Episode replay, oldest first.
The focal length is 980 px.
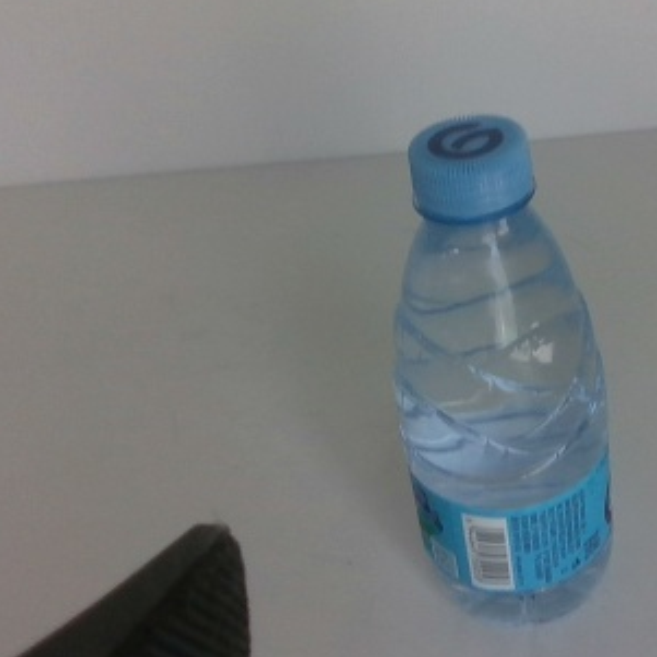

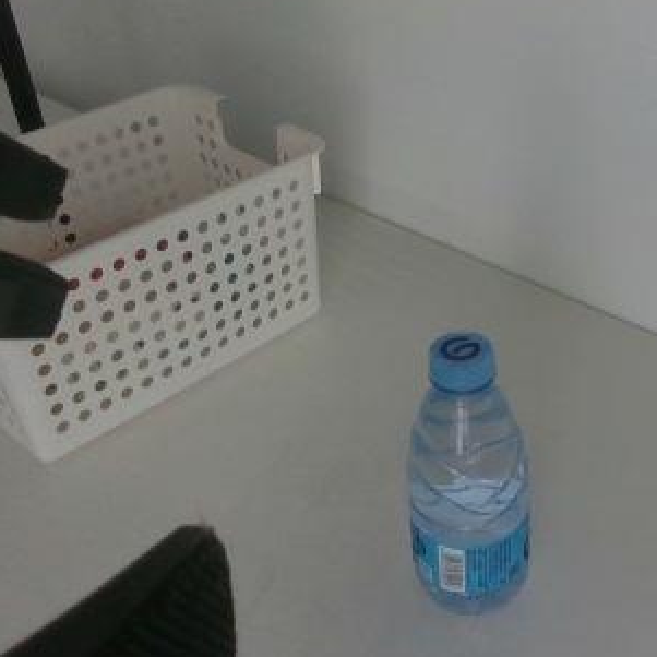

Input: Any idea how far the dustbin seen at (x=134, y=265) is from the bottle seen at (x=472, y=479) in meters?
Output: approx. 0.273 metres
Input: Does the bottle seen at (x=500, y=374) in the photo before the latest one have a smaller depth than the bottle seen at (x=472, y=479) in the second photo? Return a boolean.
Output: true
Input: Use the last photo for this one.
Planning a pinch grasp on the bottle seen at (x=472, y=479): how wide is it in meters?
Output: approx. 0.060 metres
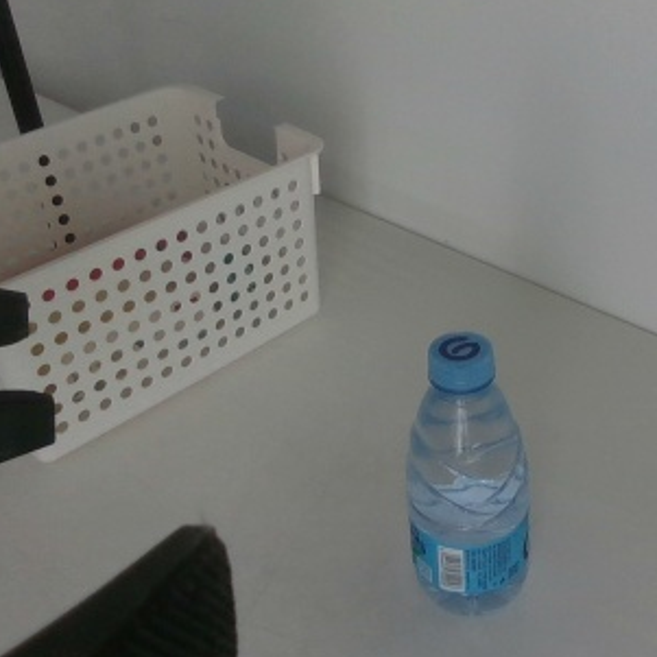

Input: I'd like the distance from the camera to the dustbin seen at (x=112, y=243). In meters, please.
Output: approx. 0.588 metres
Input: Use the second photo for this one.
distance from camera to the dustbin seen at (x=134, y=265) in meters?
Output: approx. 0.609 metres
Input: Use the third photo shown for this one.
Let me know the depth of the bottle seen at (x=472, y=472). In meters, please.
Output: approx. 0.470 metres
